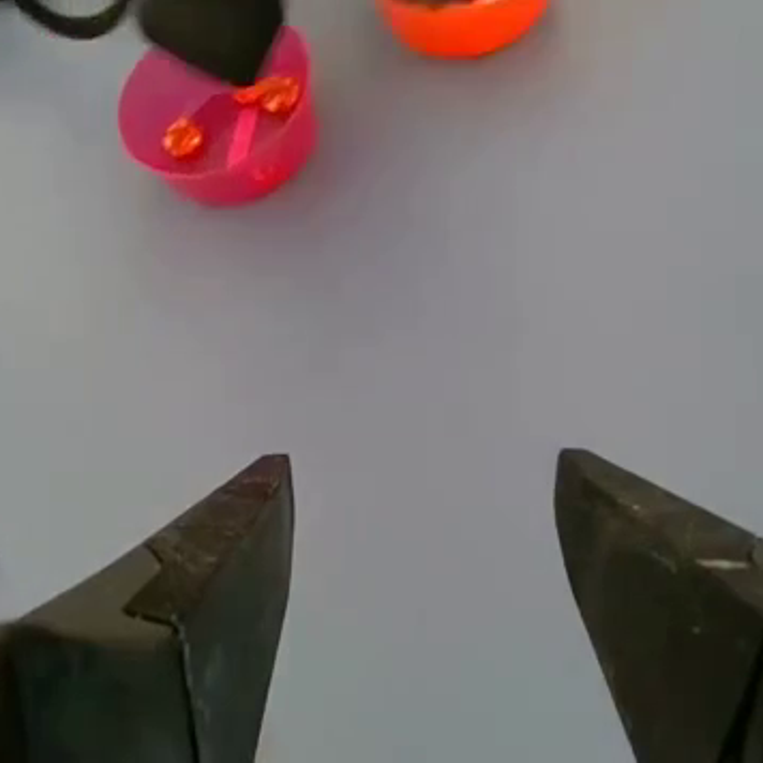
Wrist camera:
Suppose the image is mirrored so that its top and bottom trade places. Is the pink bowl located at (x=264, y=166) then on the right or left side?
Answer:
left
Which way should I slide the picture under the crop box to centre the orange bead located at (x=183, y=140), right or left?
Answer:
right
